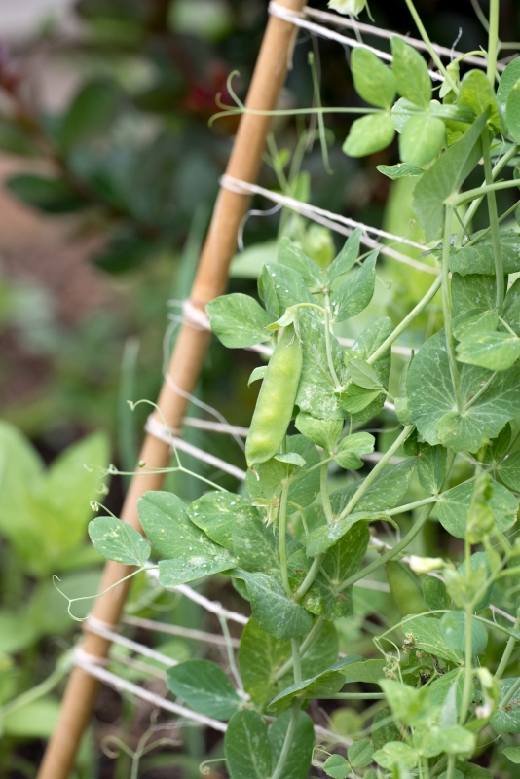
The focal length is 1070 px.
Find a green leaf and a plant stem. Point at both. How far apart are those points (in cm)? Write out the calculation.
Green leaf: at (446, 179), depth ≈ 50.0 cm
Plant stem: at (448, 307), depth ≈ 51.8 cm
Difference across the image ≈ 5.8 cm
Depth difference = 51.8 − 50.0 = 1.8 cm
Total distance = √(difference across the image² + depth difference²) = √(5.8² + 1.8²) = 6.1 cm
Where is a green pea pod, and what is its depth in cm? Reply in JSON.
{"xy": [276, 399], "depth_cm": 54.1}
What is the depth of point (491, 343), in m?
0.498
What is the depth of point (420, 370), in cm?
54.4
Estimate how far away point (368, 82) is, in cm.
50.1
